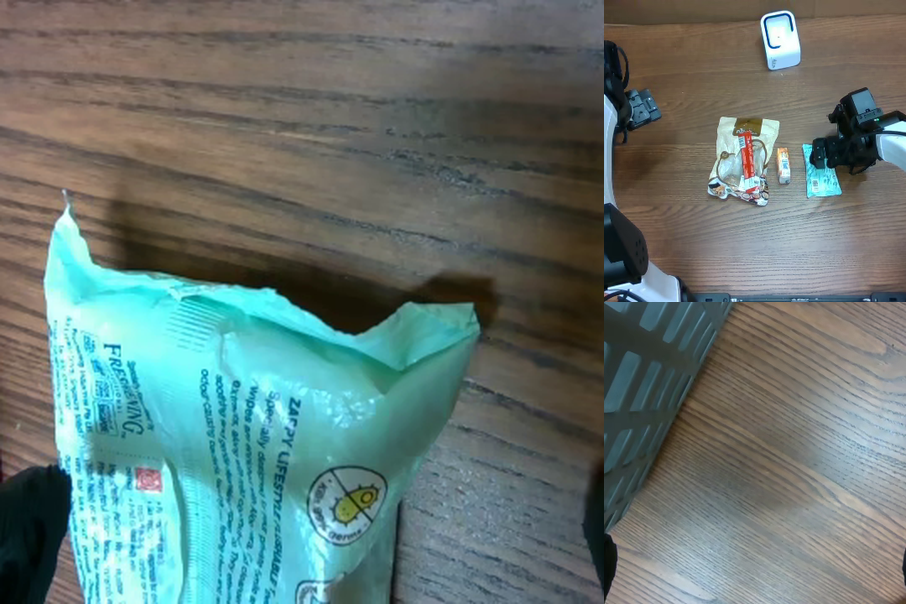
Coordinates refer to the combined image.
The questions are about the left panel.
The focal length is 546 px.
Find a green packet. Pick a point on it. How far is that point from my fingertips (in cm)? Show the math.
Where the fingertips would meet: pixel (329, 499), depth ≈ 9.5 cm
Green packet: pixel (234, 438), depth ≈ 8.5 cm
Ahead = object depth - fingertip depth = 8.5 - 9.5 = -1.0 cm
Right of the fingertips ≈ -1.5 cm
Down from the fingertips ≈ -1.3 cm
Total distance = √(ahead² + right² + down²) = √((-1.0)² + (-1.5)² + (-1.3)²) = 2.2 cm
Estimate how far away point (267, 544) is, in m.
0.09
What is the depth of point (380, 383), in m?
0.08
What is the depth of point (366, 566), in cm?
10.0
